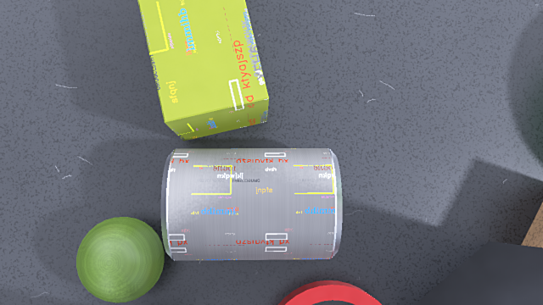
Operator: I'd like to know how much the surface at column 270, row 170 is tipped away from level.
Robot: 32 degrees
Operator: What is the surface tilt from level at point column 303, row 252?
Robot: 58 degrees
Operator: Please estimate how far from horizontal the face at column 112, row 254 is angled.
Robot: 10 degrees
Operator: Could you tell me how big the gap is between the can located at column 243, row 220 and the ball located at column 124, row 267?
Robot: 0.6 cm
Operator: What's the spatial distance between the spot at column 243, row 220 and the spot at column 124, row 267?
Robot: 8.2 cm
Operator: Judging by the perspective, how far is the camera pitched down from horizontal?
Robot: 83 degrees
